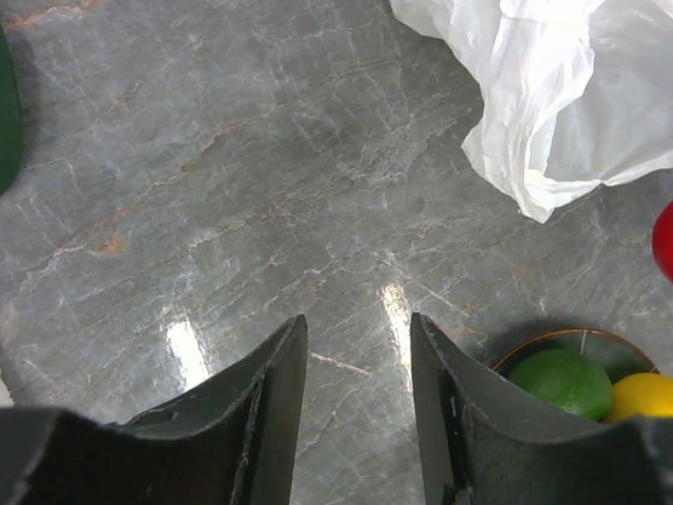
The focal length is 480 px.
more remote of the point at (311, 237) and the point at (656, 287): the point at (656, 287)
range to the point at (128, 319): 321mm
which nearer the point at (328, 68) or the point at (619, 174): the point at (619, 174)
the point at (333, 241) camera distance: 347mm
lens-to-point at (78, 277) distance: 315mm
point-to-point distance the point at (78, 277)–the point at (333, 241): 171mm
